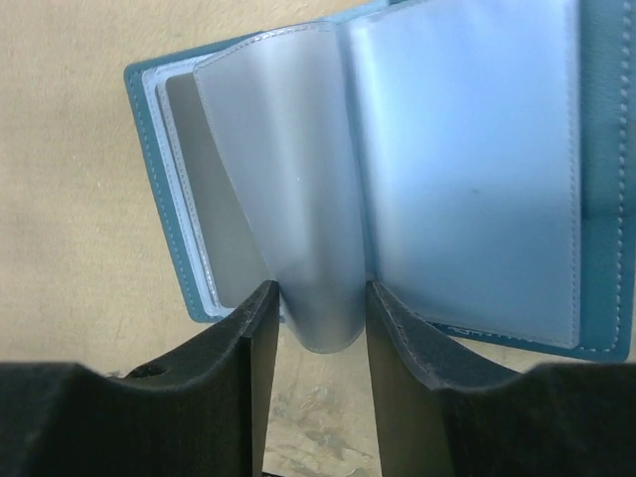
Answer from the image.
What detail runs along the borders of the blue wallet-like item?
A line of stitching

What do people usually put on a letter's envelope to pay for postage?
A stamp

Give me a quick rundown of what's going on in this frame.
Two dark gripper fingers at the bottom are at the edge of a pale flap on an open blue wallet-like item. The item lies on a light tan surface, with more pale blue panels to the right.

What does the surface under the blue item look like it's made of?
Wood or a wood-look laminate

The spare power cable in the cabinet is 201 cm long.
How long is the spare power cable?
201 cm

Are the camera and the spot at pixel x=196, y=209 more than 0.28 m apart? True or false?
false

